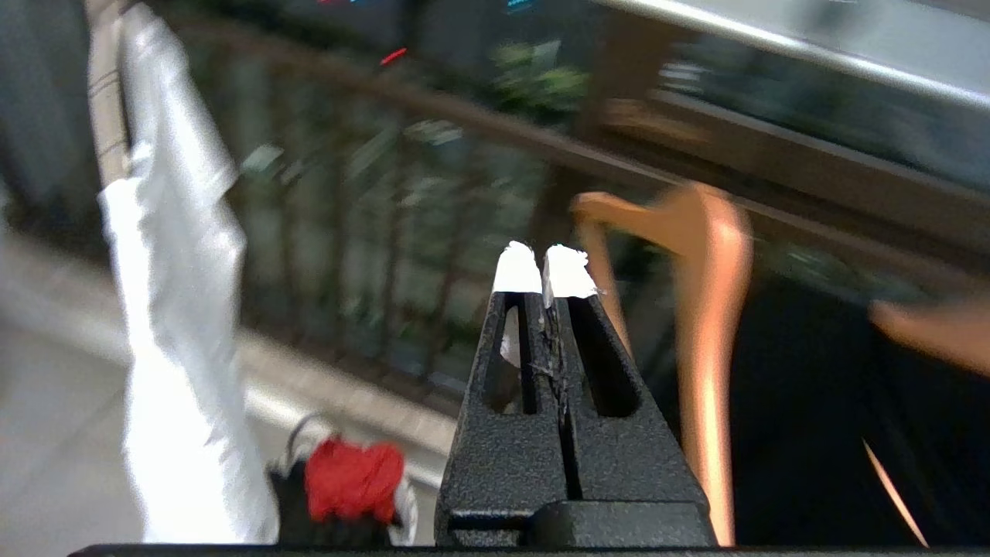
Measured across, the red cloth comes to 19.9cm.
The red cloth appears at a camera distance of 109.2cm.
